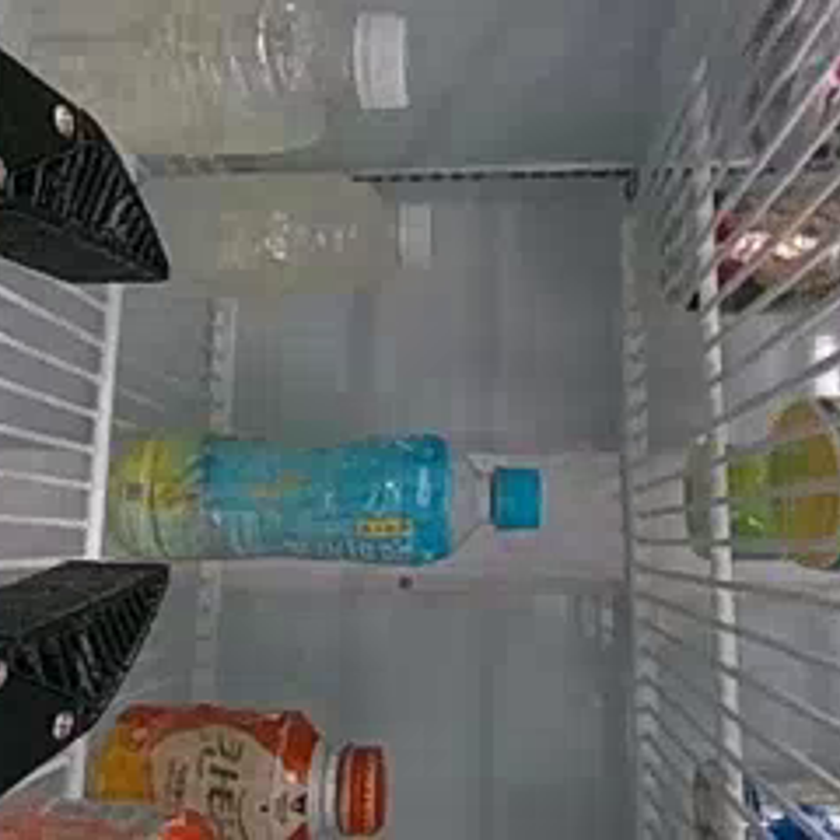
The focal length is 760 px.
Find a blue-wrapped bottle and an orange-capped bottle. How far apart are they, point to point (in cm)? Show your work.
Blue-wrapped bottle: at (379, 498), depth ≈ 34.2 cm
Orange-capped bottle: at (246, 768), depth ≈ 33.8 cm
Offset in the image plane ≈ 13.4 cm
Depth offset = 34.2 - 33.8 = 0.4 cm
Distance = √(offset in the image plane² + depth offset²) = √(13.4² + 0.4²) = 13.4 cm
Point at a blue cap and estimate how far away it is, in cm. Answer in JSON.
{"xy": [516, 481], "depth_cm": 35.6}
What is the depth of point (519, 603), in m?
0.51
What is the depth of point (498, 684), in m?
0.50
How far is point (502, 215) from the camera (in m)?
0.54
